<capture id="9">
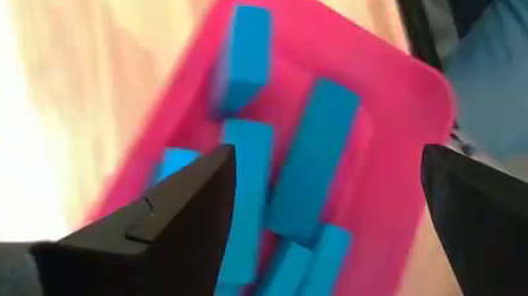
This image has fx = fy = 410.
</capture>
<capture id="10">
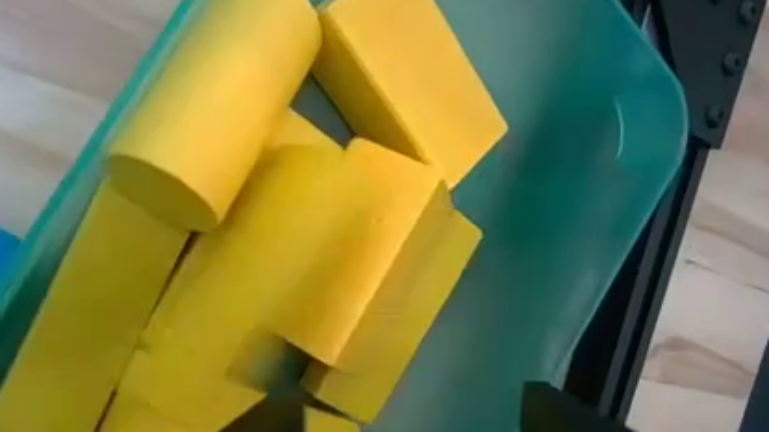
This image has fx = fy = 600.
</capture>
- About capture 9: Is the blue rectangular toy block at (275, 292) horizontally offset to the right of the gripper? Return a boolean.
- False
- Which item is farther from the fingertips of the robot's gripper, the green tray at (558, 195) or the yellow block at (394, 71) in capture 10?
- The green tray
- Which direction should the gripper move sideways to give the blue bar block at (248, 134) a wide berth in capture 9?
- Right
